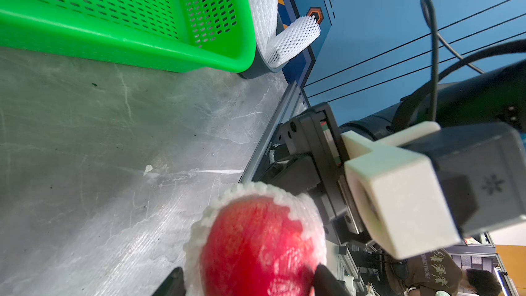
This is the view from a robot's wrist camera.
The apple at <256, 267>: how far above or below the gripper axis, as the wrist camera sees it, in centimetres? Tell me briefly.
Looks like 0.8 cm up.

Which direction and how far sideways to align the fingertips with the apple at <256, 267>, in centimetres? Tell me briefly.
0.2 cm to the right to line up with the apple at <256, 267>.

